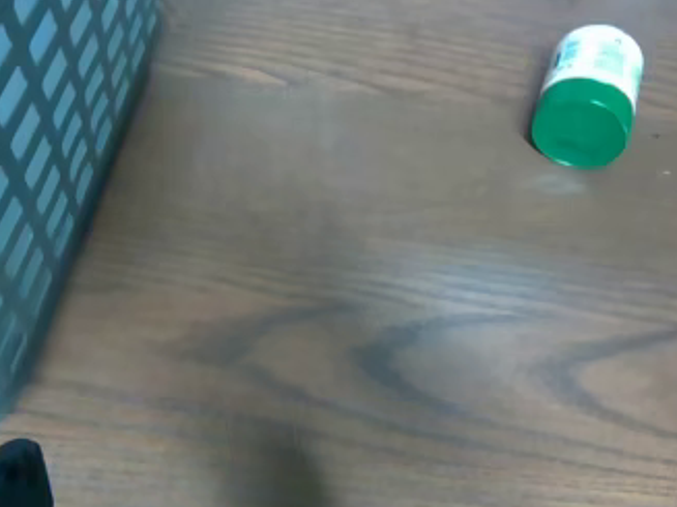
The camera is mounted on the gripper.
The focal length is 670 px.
- So how far away from us is the surface at x=313, y=371 in this picture? (in m) Tell me briefly.
- The surface at x=313, y=371 is at a depth of 0.401 m.
- Camera-wise, the surface at x=673, y=81 or the surface at x=344, y=251, which is closer? Use a full sentence.
- In this photo, of the surface at x=673, y=81 and the surface at x=344, y=251, the one closer to the camera is the surface at x=344, y=251.
- how far apart the surface at x=673, y=81 and the surface at x=344, y=251
(in m) Use a full sentence.
- The surface at x=673, y=81 and the surface at x=344, y=251 sit about 0.321 m from each other.
- How far off is the surface at x=485, y=197 from whoever took this picture? (in m) Use a full sentence.
- The surface at x=485, y=197 lies at roughly 0.470 m from the camera.
